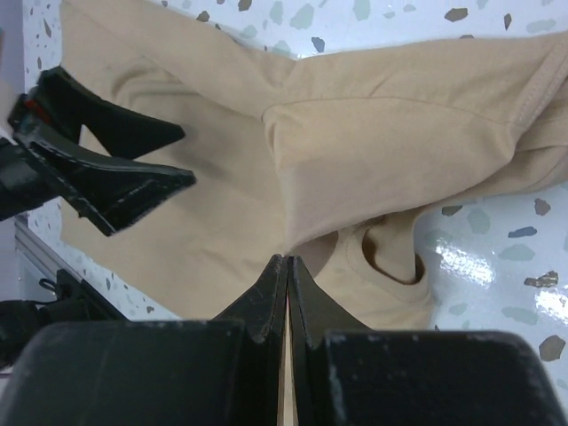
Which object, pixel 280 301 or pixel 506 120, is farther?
pixel 506 120

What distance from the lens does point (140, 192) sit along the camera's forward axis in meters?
0.288

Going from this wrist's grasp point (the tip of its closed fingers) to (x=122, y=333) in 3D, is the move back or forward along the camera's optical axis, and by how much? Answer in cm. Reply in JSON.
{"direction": "back", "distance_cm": 11.6}

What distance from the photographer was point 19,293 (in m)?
0.773

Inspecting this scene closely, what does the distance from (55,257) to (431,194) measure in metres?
0.684

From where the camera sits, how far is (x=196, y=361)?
3.1 centimetres

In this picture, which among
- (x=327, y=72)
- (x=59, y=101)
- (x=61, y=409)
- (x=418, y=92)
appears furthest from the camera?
(x=59, y=101)

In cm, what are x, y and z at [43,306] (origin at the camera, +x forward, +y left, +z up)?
(54.1, 38.7, -13.8)

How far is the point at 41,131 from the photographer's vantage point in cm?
23.0

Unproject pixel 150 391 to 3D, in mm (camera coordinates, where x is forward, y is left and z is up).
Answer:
(30, 12, -15)

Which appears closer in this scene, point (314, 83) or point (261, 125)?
point (314, 83)

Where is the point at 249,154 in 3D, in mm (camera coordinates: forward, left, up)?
(343, 41, 62)

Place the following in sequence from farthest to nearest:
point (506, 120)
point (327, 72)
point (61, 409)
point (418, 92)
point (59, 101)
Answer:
point (59, 101) > point (327, 72) > point (418, 92) > point (506, 120) > point (61, 409)

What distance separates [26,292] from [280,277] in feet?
2.882

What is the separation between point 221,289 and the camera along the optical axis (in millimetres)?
400

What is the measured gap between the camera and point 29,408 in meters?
0.029

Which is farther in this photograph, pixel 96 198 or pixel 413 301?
pixel 96 198

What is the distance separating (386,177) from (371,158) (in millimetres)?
19

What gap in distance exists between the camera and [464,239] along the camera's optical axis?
0.250 meters

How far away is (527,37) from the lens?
0.211m

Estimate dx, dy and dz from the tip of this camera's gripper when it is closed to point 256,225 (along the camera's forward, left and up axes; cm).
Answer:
(20.1, 3.3, 1.1)

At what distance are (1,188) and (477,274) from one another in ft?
1.200

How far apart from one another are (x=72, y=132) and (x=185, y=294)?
22.8cm

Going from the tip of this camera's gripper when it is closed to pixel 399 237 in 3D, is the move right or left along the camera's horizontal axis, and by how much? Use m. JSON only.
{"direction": "right", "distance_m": 0.075}

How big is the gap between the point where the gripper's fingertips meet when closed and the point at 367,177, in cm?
11.9

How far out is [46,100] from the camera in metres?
0.281

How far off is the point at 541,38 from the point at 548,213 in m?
0.106
